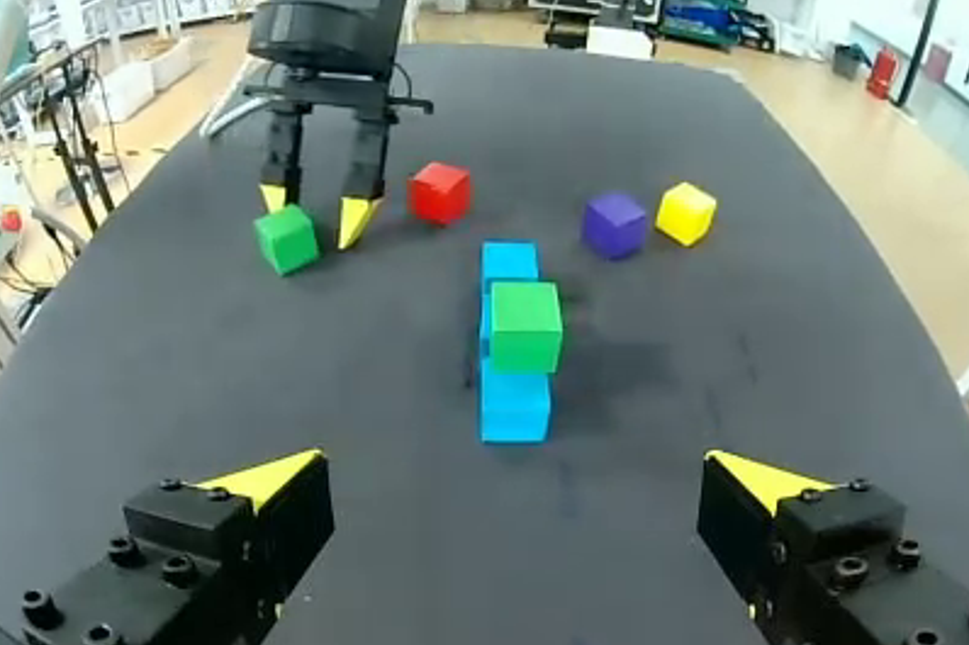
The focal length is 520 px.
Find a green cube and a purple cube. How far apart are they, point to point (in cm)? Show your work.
Green cube: at (527, 310), depth: about 22.1 cm
Purple cube: at (612, 217), depth: about 33.2 cm
Gap in the image plane: about 7.6 cm
Depth gap = 33.2 - 22.1 = 11.1 cm
Straight-line distance = sqrt(gap in the image plane^2 + depth gap^2) = sqrt(7.6^2 + 11.1^2) = 13.5 cm
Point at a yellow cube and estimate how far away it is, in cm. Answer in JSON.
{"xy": [690, 210], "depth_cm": 35.2}
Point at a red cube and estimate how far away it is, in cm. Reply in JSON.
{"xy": [439, 188], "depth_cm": 34.1}
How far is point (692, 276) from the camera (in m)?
0.342
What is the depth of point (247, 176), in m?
0.389
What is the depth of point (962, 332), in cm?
146.8
